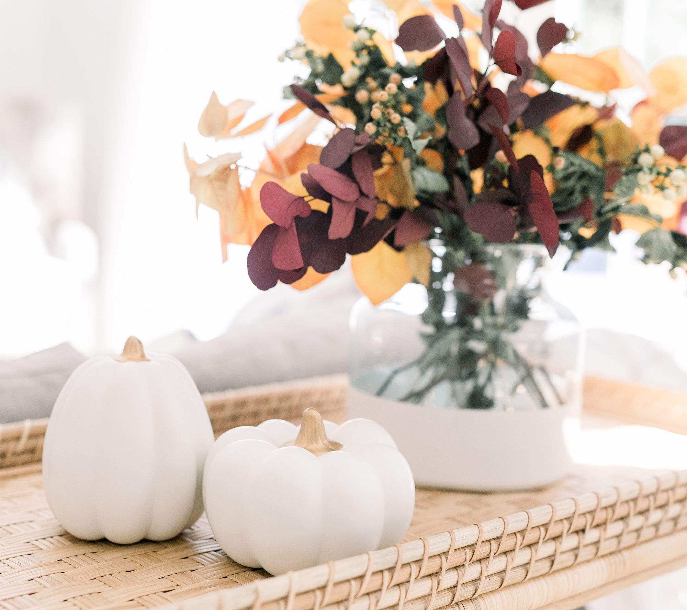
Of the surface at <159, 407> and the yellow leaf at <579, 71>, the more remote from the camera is the yellow leaf at <579, 71>.
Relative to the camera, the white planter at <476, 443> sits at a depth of 92.9 cm.
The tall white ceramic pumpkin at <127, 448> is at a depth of 76.3 cm.
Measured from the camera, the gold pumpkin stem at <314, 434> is 75.4 cm away.
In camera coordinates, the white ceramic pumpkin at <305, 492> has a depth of 71.6 cm.
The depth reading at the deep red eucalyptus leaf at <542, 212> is 79.9 cm.
